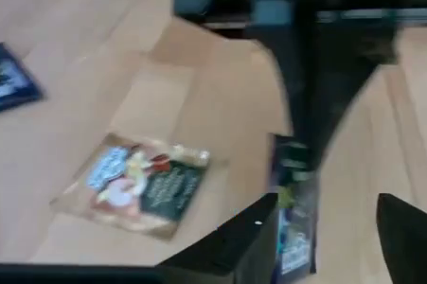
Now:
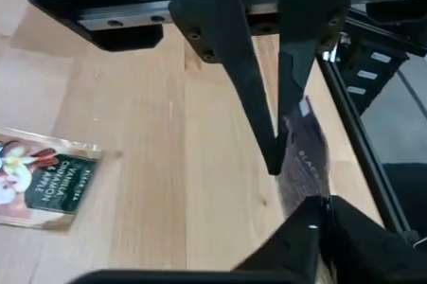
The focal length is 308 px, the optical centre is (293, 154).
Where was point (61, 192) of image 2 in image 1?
[168, 199]
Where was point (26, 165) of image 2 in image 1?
[143, 169]
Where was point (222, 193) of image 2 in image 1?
[330, 213]
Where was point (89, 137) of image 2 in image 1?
[201, 145]
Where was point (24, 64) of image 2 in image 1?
[155, 76]
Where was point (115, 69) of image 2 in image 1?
[230, 77]
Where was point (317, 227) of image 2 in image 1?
on the gripper
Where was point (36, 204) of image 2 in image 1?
[147, 210]
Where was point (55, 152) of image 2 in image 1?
[168, 158]
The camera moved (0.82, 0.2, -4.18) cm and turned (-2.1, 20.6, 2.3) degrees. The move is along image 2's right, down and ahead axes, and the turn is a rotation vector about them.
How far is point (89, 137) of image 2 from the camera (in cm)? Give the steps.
Match in image 1: (201, 145)
Lens distortion: small
With the camera's turn undone = (201, 145) rotated by (2.1, -20.6, -2.3) degrees = (58, 138)
Parallax in x = 58 − 89 = -31 px
Pixels from centre = 58 − 293 = -235 px
Depth = (focal length × move right − pixels from centre × move ahead) / parallax = (308 × 0.82 − (-235) × (-4.18)) / (-31) = (252.56 − 982.3) / (-31) = -729.74 / (-31) = 23.5 cm
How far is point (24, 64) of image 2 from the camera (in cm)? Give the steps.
Match in image 1: (155, 76)
Lens distortion: too large to triangulate
Estimated depth ≈ 25.1 cm
